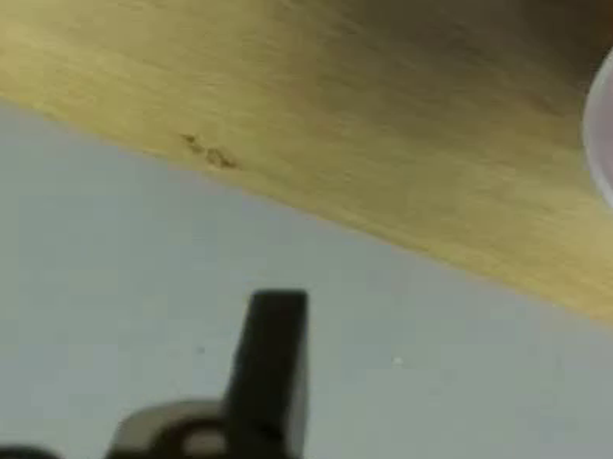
The range from the camera to the spot at pixel (249, 20) is 42.8 centimetres.
The range from the camera to the spot at pixel (337, 93) is 44.2 centimetres.
The range from the camera to the spot at pixel (565, 222) is 46.1 centimetres.
The range from the camera to the spot at pixel (412, 448) is 67.3 centimetres.
The range from the camera to the spot at pixel (588, 287) is 48.6 centimetres.
The range from the camera to the spot at pixel (435, 382) is 70.1 centimetres.
The depth of the spot at pixel (117, 293) is 79.4 centimetres.
The spot at pixel (588, 287) lies at a distance from the spot at pixel (565, 222) of about 4.1 centimetres.
